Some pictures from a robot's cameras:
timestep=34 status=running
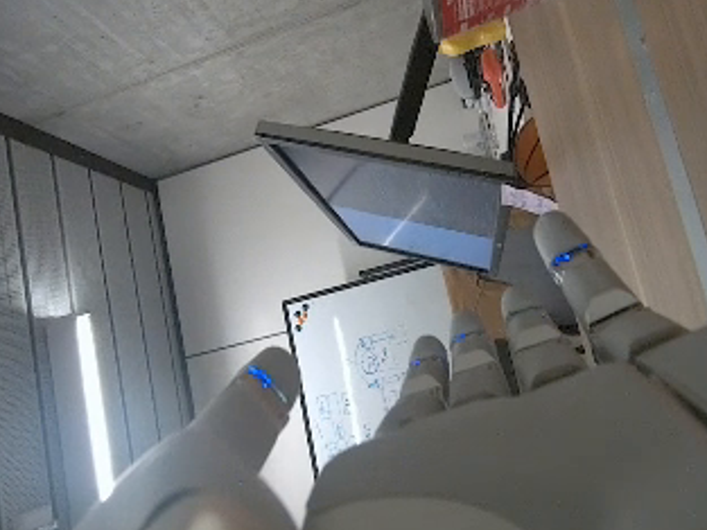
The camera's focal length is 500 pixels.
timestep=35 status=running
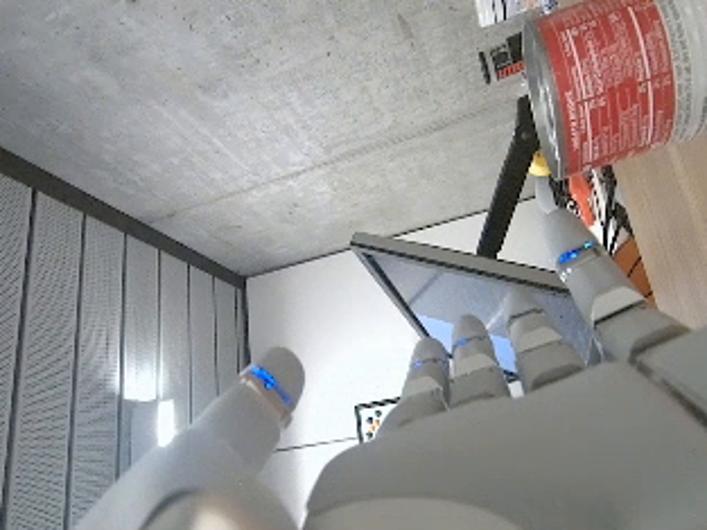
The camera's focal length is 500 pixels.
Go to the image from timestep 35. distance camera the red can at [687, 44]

0.6 feet

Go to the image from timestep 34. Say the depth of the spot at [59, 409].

5.7 feet

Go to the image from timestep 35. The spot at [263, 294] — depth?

9.0 feet

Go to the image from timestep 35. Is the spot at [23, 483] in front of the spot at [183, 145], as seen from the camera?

Yep

